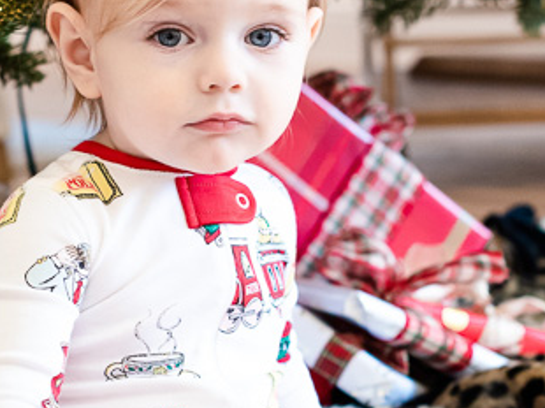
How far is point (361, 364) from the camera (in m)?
1.460
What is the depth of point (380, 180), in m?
1.577
